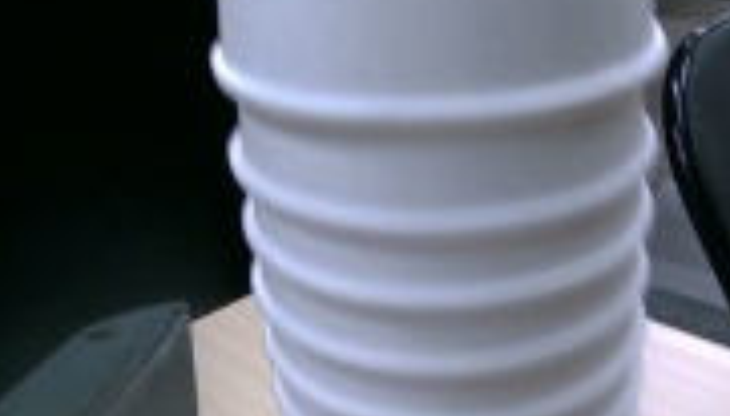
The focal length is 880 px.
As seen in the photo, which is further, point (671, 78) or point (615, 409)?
point (671, 78)

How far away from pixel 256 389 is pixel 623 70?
46.1cm

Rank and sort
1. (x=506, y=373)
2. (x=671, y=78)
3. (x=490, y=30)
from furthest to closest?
1. (x=671, y=78)
2. (x=506, y=373)
3. (x=490, y=30)

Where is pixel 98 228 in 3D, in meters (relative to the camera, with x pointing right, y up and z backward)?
(-0.403, -0.034, -1.399)

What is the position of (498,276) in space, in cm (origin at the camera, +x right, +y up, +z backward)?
(2.3, -1.2, -14.8)

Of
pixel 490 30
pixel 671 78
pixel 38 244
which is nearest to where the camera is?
pixel 490 30

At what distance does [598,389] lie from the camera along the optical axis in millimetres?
164

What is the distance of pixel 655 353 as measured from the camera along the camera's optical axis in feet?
1.791

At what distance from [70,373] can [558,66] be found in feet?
0.282

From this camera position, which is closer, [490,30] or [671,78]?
[490,30]

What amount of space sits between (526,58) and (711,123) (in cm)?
69.9

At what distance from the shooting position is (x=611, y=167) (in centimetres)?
14.6

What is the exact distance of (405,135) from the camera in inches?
5.43

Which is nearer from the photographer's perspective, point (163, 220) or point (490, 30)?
point (490, 30)

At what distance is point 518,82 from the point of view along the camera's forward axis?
0.442 ft

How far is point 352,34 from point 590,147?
4.2cm

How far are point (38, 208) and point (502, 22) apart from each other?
129.6 centimetres

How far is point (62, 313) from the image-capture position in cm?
139.0

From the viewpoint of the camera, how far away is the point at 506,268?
147 mm

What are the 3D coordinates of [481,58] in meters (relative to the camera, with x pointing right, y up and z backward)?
(0.018, 0.022, -0.133)

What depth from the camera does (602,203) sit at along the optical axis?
0.478 feet

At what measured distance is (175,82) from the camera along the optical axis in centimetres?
144.0

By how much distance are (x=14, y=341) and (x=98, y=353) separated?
4.477ft
